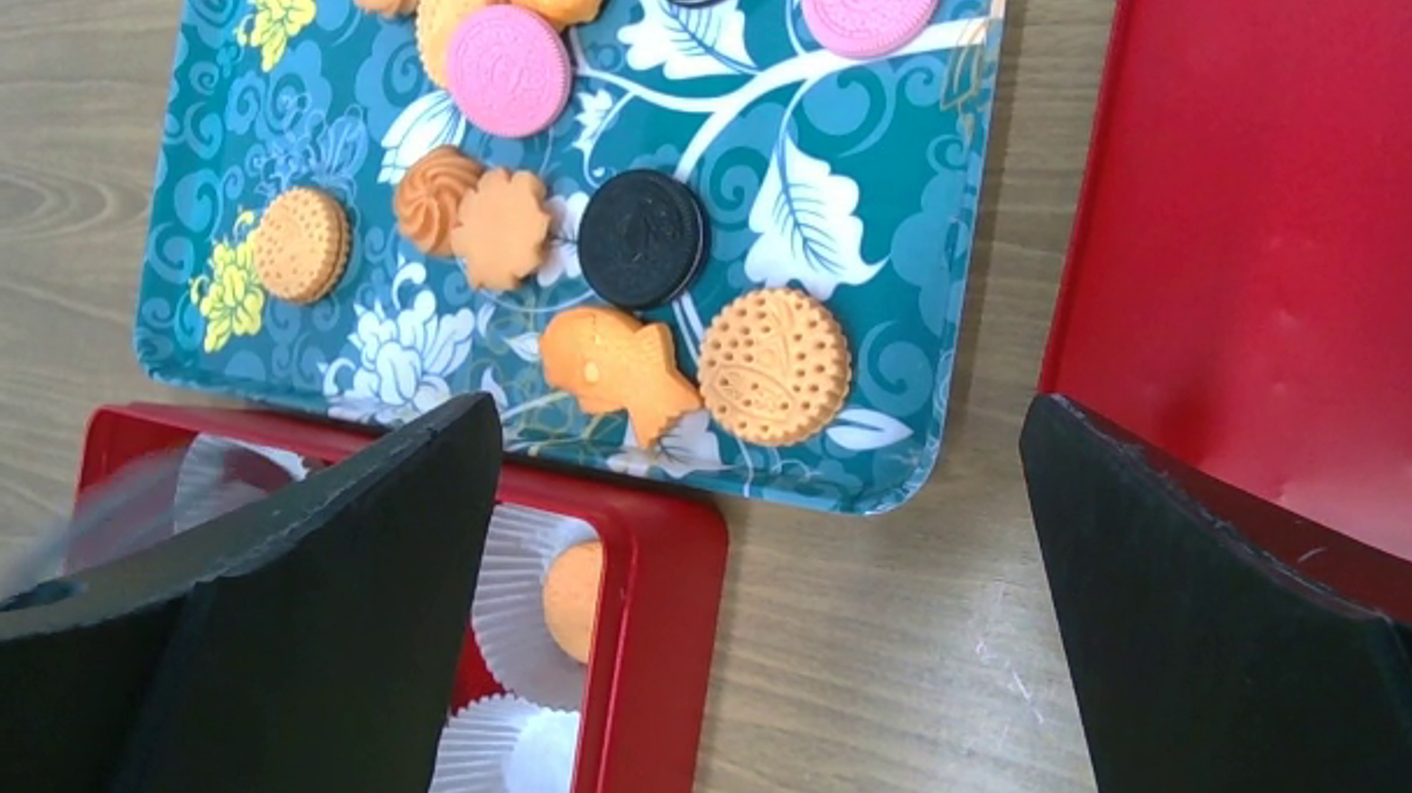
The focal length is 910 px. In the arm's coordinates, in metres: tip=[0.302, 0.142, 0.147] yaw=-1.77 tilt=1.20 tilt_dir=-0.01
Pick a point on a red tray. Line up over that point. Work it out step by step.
Red tray: at (1273, 298)
Going straight down, the gripper lands at: (945, 577)
Offset right in the image ≈ 0.092 m
Offset up in the image ≈ 0.065 m
Image right, in the arm's axes = (cos(yaw), sin(yaw)) = (cos(-1.77), sin(-1.77)) = (-0.198, -0.980)
Image up, in the arm's axes = (-sin(yaw), cos(yaw)) = (0.980, -0.198)
Move = offset right × image right + offset up × image up = 0.092 × (-0.198, -0.980) + 0.065 × (0.980, -0.198) = (0.045, -0.103) m
Goal = tip + move = (0.302, 0.142) + (0.045, -0.103) = (0.347, 0.039) m
Length of the move = √(0.045² + (-0.103)²) = 0.112 m
Lined up before the move (within 0.02 m)? 0.112 ≥ 0.02, so no
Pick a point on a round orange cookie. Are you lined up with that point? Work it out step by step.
Round orange cookie: at (571, 589)
Going straight down, the gripper lands at: (945, 577)
Offset right in the image ≈ -0.123 m
Offset up in the image ≈ 0.001 m
Image right, in the arm's axes = (cos(yaw), sin(yaw)) = (cos(-1.77), sin(-1.77)) = (-0.198, -0.980)
Image up, in the arm's axes = (-sin(yaw), cos(yaw)) = (0.980, -0.198)
Move = offset right × image right + offset up × image up = -0.123 × (-0.198, -0.980) + 0.001 × (0.980, -0.198) = (0.025, 0.120) m
Goal = tip + move = (0.302, 0.142) + (0.025, 0.120) = (0.327, 0.262) m
Length of the move = √(0.025² + 0.120²) = 0.123 m
Lined up (within 0.02 m)? 0.123 ≥ 0.02, so no
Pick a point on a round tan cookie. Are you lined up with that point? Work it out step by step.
Round tan cookie: at (303, 240)
Going straight down, the gripper lands at: (945, 577)
Offset right in the image ≈ -0.244 m
Offset up in the image ≈ 0.142 m
Image right, in the arm's axes = (cos(yaw), sin(yaw)) = (cos(-1.77), sin(-1.77)) = (-0.198, -0.980)
Image up, in the arm's axes = (-sin(yaw), cos(yaw)) = (0.980, -0.198)
Move = offset right × image right + offset up × image up = -0.244 × (-0.198, -0.980) + 0.142 × (0.980, -0.198) = (0.187, 0.211) m
Goal = tip + move = (0.302, 0.142) + (0.187, 0.211) = (0.489, 0.353) m
Length of the move = √(0.187² + 0.211²) = 0.282 m
Lined up (within 0.02 m)? 0.282 ≥ 0.02, so no
